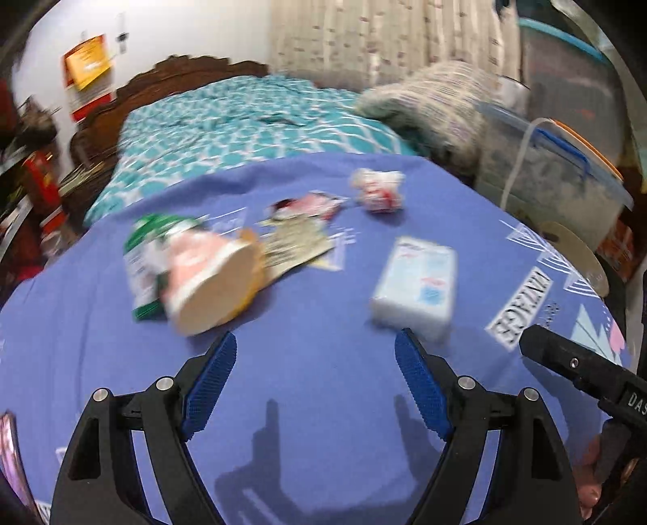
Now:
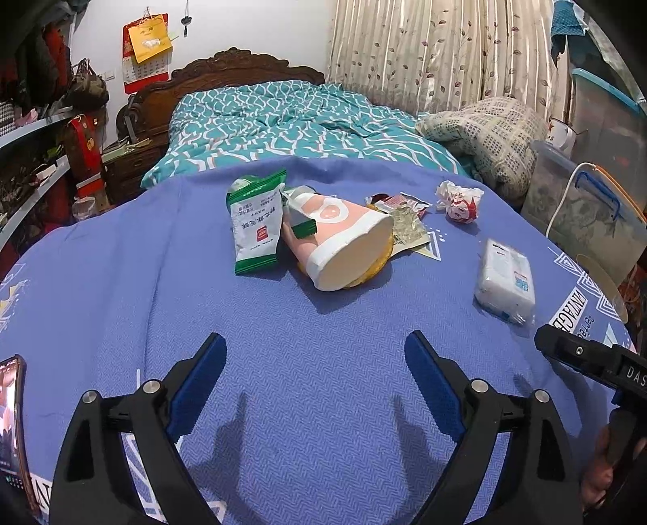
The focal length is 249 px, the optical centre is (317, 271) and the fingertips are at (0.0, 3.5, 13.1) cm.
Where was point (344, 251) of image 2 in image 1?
[195, 298]
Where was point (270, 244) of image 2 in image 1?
[152, 292]
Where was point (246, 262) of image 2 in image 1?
[141, 309]
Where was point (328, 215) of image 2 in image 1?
[191, 256]
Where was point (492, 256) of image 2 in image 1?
[395, 262]
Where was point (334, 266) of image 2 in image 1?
[190, 312]
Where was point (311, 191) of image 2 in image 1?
[186, 225]
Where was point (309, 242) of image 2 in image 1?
[167, 292]
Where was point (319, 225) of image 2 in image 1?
[180, 269]
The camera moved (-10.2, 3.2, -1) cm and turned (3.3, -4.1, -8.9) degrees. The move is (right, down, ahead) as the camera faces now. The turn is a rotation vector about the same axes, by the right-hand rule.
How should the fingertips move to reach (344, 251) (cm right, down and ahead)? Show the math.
Match in image 1: (195, 298)
Lens distortion: too large to triangulate
Estimated depth ~ 18.2 cm
Right of the camera = (x - centre x) * depth / focal length = (344 - 317) * 18.2 / 249 = 2.0 cm
Down from the camera = (y - centre y) * depth / focal length = (251 - 271) * 18.2 / 249 = -1.5 cm
Offset = (right, down, depth) - fingertips = (2.0, -1.5, 18.2) - (0.0, 3.5, 13.1) = (2.0, -5.0, 5.1) cm
Would the fingertips close on that exact spot? no
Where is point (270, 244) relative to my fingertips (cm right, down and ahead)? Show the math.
Match in image 1: (152, 292)
Lens distortion: too large to triangulate
Estimated depth ~ 21.0 cm
Right of the camera = (x - centre x) * depth / focal length = (270 - 317) * 21.0 / 249 = -4.0 cm
Down from the camera = (y - centre y) * depth / focal length = (244 - 271) * 21.0 / 249 = -2.3 cm
Offset = (right, down, depth) - fingertips = (-4.0, -2.3, 21.0) - (0.0, 3.5, 13.1) = (-4.0, -5.8, 7.9) cm
Would the fingertips close on that exact spot? no
